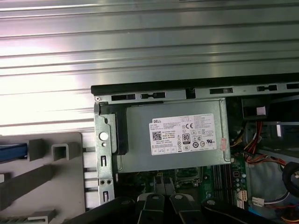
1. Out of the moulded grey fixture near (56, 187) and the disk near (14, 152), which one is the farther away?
The moulded grey fixture.
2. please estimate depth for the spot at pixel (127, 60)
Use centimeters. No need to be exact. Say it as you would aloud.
Thirty-eight centimetres.
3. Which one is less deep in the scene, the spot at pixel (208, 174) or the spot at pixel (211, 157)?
The spot at pixel (211, 157).
